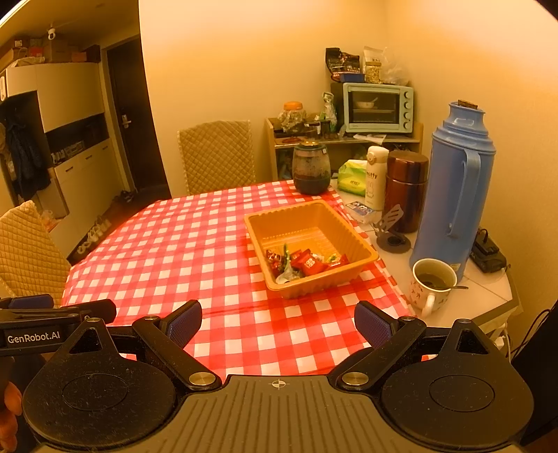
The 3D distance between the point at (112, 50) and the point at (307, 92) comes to 9.2 ft.
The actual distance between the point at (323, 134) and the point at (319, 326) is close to 4.0 ft.
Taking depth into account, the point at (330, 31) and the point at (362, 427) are 6.1 ft apart.
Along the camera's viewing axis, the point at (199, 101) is 4.7 ft out.
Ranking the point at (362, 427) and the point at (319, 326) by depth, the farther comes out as the point at (319, 326).
